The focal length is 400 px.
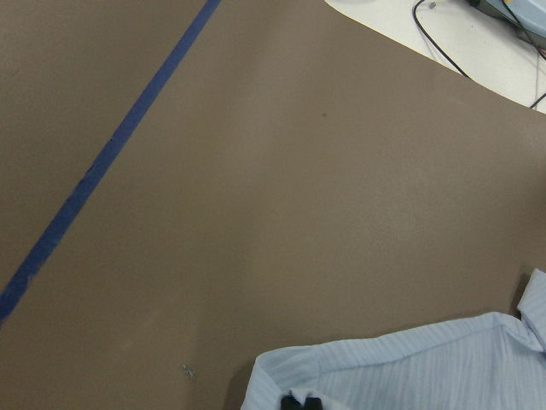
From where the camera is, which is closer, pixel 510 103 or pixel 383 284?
pixel 383 284

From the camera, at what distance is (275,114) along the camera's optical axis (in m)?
0.30

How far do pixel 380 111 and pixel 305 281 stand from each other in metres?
0.16

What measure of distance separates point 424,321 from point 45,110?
0.932ft

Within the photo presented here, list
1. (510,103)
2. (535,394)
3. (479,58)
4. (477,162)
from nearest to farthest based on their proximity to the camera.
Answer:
(535,394) → (477,162) → (510,103) → (479,58)

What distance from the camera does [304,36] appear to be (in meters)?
0.34

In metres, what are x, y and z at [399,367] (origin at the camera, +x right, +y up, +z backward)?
(0.079, -0.100, -0.248)

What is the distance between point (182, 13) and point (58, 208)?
0.18 meters

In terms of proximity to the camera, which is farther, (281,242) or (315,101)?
(315,101)

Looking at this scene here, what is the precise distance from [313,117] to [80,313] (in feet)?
0.68

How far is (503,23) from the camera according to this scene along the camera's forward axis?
1.985ft

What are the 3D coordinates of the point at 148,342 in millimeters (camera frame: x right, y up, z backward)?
(-69, -74, -217)

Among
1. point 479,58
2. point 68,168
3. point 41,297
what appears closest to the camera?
point 41,297

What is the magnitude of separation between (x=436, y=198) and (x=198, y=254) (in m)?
0.19

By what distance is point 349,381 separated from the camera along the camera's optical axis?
0.777ft

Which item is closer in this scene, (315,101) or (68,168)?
(68,168)

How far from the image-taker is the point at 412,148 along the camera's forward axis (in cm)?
32.2

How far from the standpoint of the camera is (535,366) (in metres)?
0.27

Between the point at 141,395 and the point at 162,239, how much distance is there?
0.09 meters

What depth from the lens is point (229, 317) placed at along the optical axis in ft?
0.77

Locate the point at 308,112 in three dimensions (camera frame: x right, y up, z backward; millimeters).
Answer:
(27, 74, -309)

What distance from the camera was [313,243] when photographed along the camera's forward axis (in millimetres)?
266

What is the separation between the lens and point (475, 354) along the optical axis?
265 mm
